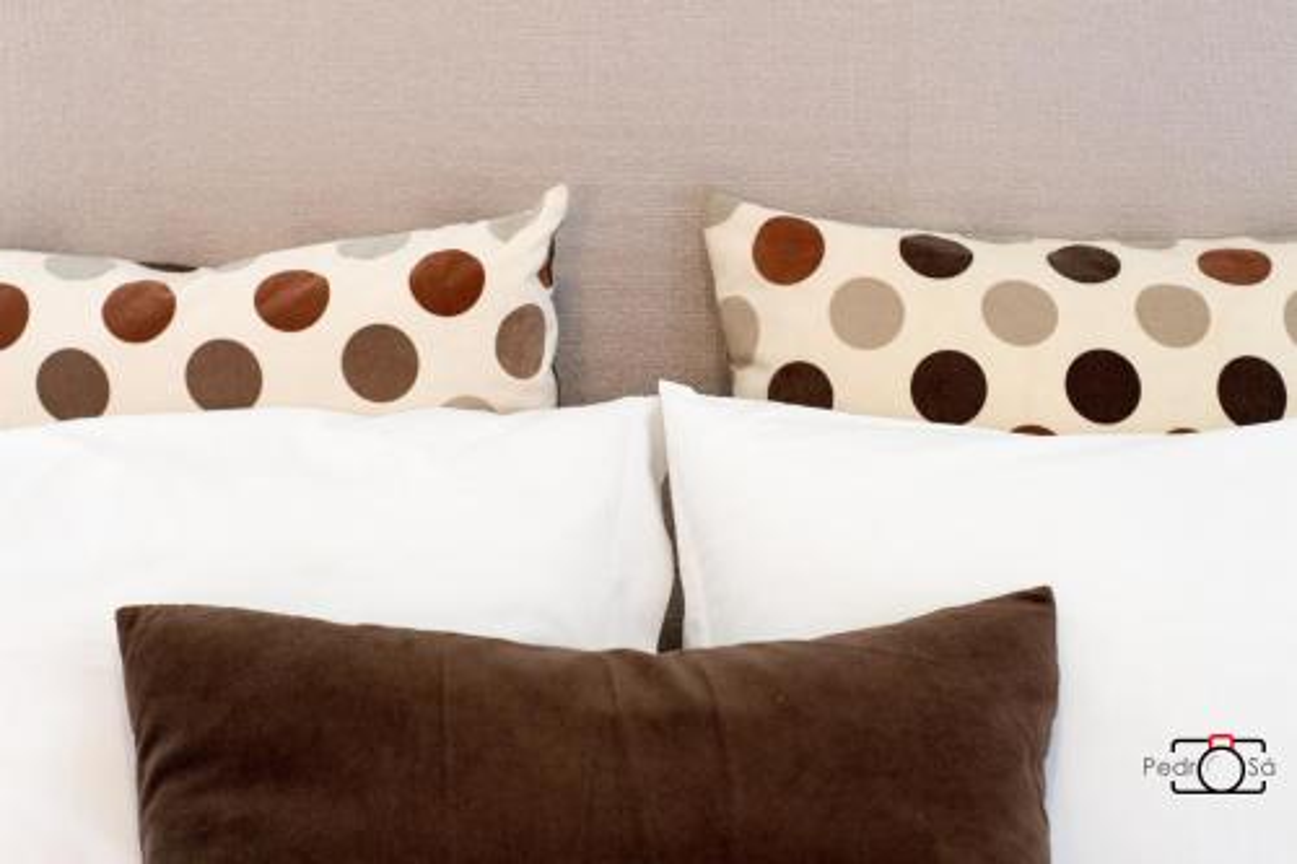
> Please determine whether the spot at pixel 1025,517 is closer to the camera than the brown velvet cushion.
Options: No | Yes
No
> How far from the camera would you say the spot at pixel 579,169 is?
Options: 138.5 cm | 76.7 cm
138.5 cm
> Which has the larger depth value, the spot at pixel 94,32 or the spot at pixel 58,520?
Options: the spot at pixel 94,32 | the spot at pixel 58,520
the spot at pixel 94,32
